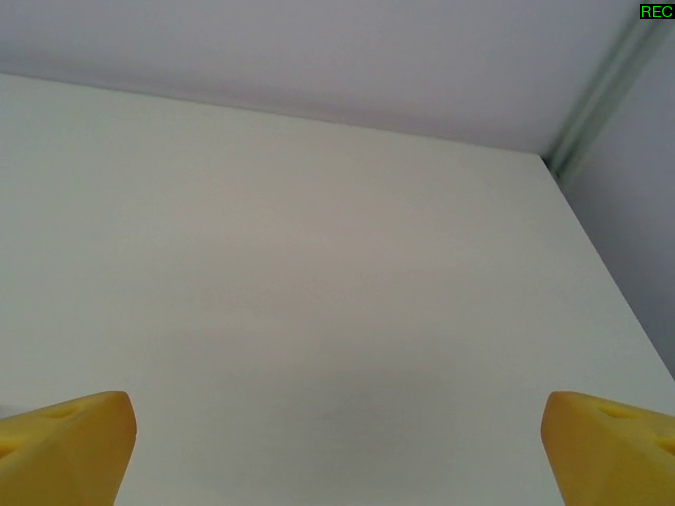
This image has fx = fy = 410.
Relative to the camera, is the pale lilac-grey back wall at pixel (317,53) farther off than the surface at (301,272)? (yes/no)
Yes.
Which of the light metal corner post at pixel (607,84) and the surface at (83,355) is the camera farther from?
It's the light metal corner post at pixel (607,84).
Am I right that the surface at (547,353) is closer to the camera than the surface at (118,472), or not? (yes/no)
No.
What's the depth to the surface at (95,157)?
The surface at (95,157) sits about 39.5 cm away.
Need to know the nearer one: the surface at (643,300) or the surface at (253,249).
The surface at (253,249), it seems.
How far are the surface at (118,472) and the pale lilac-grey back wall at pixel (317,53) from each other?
About 49.6 cm, straight-line.
